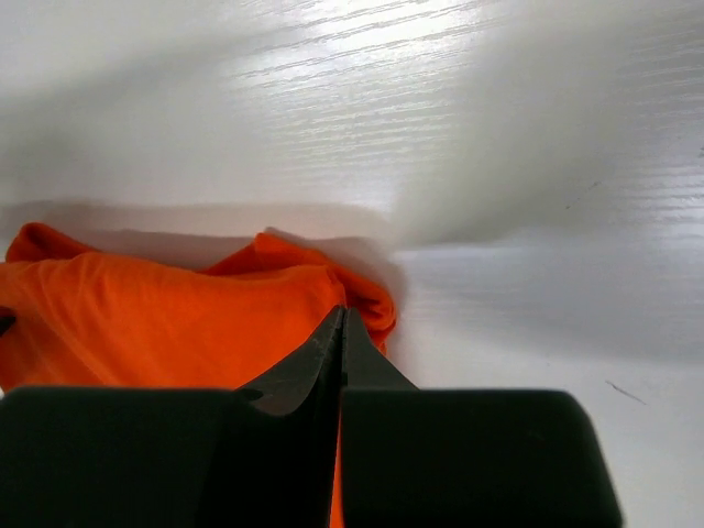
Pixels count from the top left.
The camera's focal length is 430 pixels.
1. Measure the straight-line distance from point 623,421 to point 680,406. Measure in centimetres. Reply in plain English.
roughly 2.1 cm
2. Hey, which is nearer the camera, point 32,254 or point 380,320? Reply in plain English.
Point 380,320 is closer to the camera.
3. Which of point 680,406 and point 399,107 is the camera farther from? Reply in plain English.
It would be point 680,406.
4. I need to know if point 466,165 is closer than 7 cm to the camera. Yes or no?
No.
